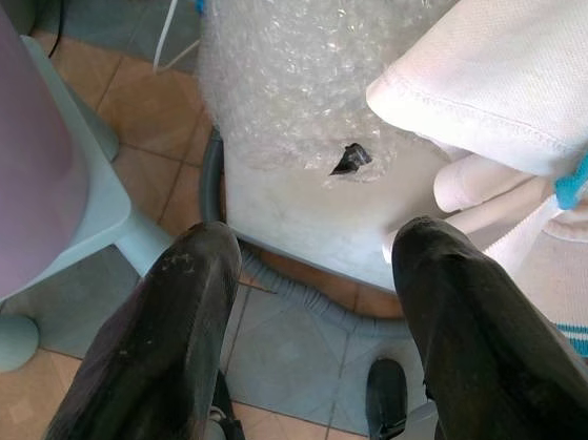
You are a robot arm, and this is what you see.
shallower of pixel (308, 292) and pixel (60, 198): pixel (60, 198)
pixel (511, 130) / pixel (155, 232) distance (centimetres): 55.1
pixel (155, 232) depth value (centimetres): 63.3
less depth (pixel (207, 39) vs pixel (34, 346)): pixel (207, 39)
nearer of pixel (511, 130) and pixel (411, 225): pixel (411, 225)
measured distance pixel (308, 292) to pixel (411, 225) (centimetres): 66.9
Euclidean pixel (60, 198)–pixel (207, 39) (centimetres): 23.2
